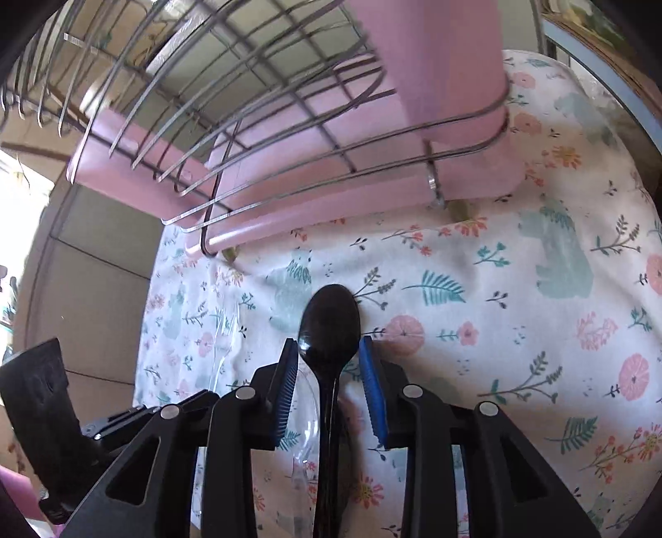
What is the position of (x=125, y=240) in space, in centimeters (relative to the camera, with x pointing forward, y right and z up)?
(63.0, -66.3, 13.4)

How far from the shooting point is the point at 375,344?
127mm

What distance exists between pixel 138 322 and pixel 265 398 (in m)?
0.846

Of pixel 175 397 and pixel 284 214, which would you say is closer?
pixel 284 214

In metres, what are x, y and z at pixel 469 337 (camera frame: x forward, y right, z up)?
(0.105, 0.066, -0.026)

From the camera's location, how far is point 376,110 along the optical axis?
129mm

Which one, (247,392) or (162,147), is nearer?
(247,392)

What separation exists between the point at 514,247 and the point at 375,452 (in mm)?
126

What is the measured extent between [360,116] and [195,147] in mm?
99

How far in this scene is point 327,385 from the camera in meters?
0.123

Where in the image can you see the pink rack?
(290, 174)

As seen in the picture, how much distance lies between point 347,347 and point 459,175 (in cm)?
10.0

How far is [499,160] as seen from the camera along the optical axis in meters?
0.089

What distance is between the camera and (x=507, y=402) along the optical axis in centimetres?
8.3

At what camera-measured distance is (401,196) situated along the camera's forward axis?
11.6 centimetres

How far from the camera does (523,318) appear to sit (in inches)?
3.68

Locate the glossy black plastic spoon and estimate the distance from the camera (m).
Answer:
(329, 327), 0.132 m

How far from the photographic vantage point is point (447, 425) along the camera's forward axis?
6.1 centimetres

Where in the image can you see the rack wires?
(207, 137)

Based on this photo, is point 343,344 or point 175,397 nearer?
point 343,344
